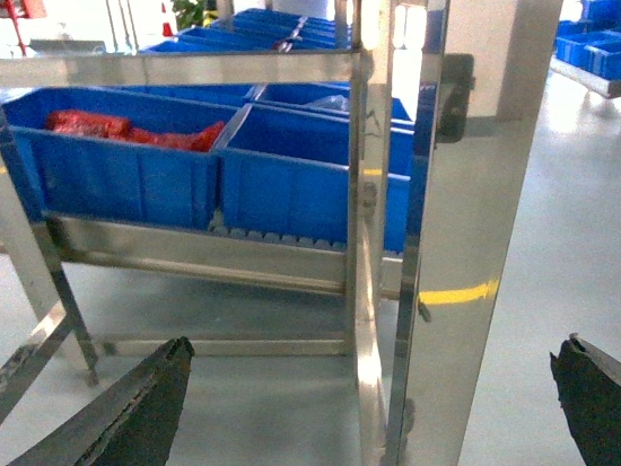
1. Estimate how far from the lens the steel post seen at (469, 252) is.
Looks like 18.4 centimetres.
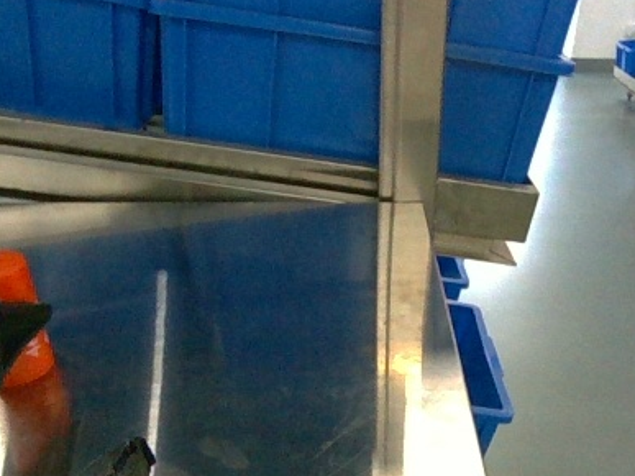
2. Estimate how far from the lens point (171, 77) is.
Looks like 79.2 centimetres.
